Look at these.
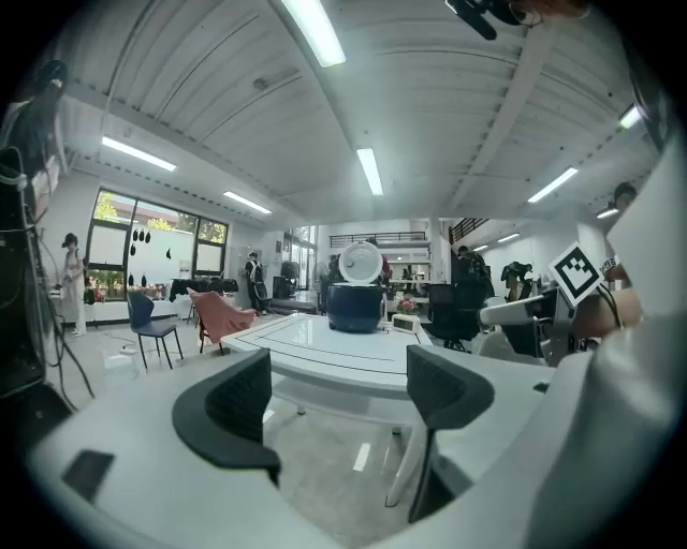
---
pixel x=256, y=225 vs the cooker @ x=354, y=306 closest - The cooker @ x=354, y=306
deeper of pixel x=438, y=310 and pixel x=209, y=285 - Pixel x=209, y=285
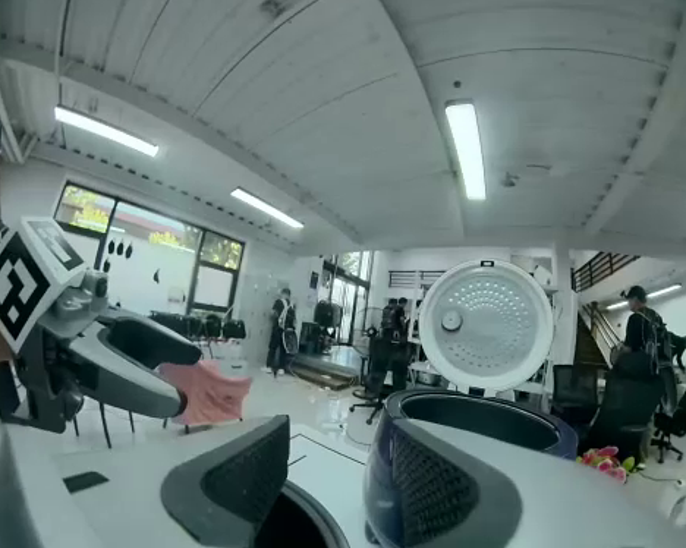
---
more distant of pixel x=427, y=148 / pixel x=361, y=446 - Pixel x=427, y=148
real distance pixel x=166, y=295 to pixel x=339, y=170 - 3.45 metres
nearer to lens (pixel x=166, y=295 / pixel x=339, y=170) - Pixel x=339, y=170
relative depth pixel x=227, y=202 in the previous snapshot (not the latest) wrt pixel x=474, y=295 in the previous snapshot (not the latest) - 1.78 metres
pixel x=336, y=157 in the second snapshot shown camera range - 2.40 metres
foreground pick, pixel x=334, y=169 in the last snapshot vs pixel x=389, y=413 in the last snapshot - Pixel x=389, y=413 in the last snapshot
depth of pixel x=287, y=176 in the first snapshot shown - 2.67 metres
